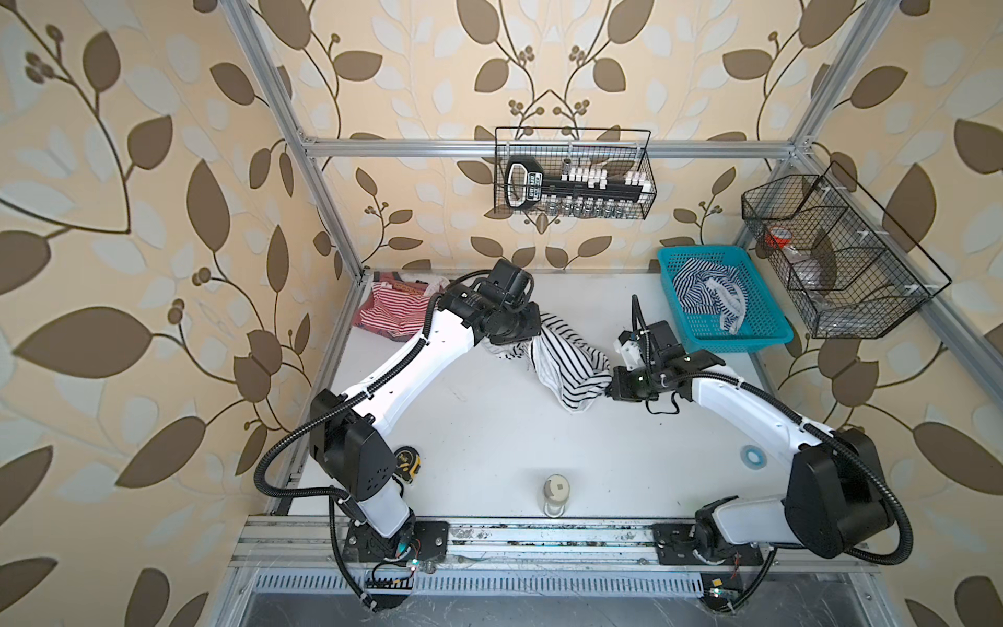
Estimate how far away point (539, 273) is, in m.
1.255
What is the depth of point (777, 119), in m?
0.895
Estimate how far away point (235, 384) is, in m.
0.745
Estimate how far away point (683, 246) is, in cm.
116.8
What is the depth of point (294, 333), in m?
0.946
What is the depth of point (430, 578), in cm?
72.1
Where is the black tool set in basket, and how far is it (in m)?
(569, 189), 0.851 m
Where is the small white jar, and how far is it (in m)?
(557, 488), 0.722 m
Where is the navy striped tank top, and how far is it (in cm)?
(701, 287), 113.8 cm
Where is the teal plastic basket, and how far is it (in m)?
(723, 301), 1.094 m
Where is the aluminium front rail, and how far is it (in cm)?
(485, 558), 74.1 cm
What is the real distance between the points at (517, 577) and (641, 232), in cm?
92.5
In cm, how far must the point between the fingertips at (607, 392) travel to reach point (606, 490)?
20.7
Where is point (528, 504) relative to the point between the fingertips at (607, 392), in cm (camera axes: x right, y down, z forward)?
-18.0, 22.3, -6.0
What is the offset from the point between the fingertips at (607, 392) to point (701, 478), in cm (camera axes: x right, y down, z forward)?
23.0, 21.3, 3.9
